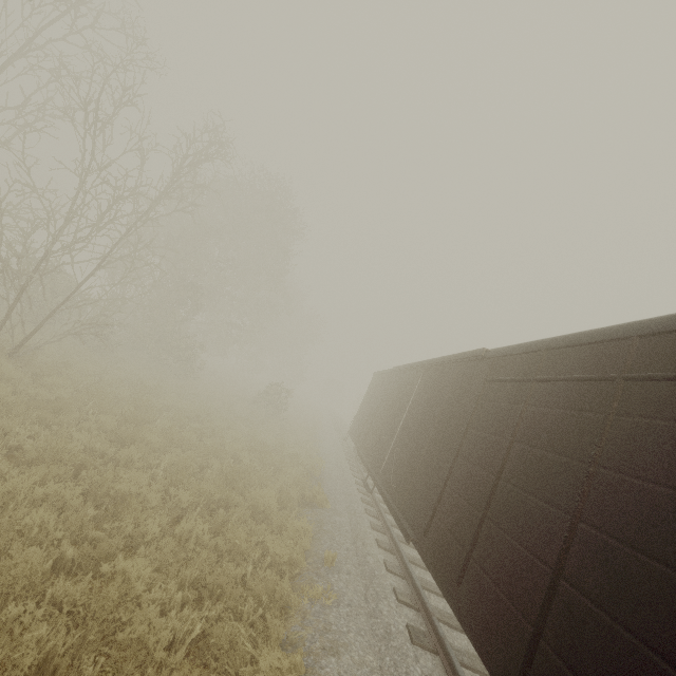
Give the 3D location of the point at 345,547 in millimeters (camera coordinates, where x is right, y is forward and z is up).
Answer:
(179, 7625, -4730)

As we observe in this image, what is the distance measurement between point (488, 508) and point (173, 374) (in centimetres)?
1880

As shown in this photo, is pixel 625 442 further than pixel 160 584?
No

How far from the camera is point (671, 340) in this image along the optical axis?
2.97 meters

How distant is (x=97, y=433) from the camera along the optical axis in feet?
26.2

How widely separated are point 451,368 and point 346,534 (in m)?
4.85

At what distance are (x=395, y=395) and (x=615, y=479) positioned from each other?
8.88 metres

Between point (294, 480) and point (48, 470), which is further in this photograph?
point (294, 480)

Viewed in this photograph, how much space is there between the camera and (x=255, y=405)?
2205 centimetres

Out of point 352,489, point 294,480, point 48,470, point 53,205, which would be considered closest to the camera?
point 48,470

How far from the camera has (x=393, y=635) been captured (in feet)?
16.8

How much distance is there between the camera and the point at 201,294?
68.2 feet

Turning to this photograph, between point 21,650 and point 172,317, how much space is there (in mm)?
19117

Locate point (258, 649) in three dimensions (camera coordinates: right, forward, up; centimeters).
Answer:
(-100, 424, -390)

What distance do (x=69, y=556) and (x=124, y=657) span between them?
1555 mm

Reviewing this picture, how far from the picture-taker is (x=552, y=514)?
10.9ft

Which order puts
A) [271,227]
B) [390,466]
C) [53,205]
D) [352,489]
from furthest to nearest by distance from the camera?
[53,205] > [271,227] > [352,489] > [390,466]

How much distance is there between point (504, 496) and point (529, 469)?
50 centimetres

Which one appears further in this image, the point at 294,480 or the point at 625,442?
the point at 294,480

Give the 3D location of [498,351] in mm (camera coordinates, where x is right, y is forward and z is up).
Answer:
(2783, 5879, -230)

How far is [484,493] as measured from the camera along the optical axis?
178 inches

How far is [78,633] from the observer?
345cm

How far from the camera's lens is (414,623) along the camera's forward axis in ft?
18.5
